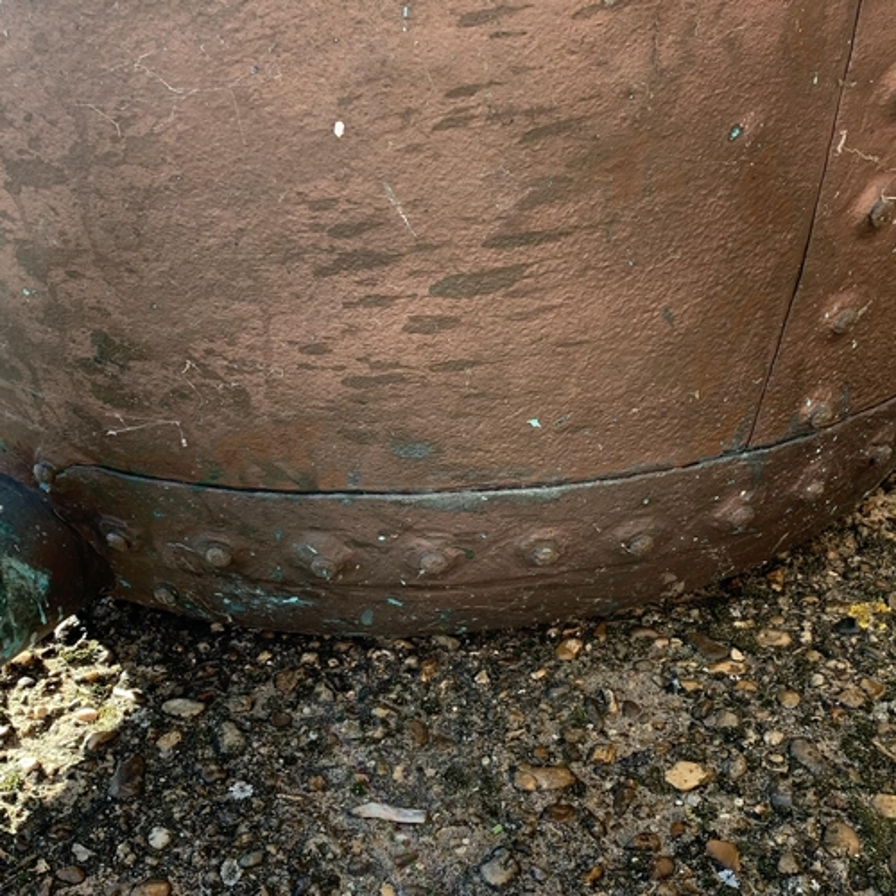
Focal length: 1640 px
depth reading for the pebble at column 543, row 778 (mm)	653
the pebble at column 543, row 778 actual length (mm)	25
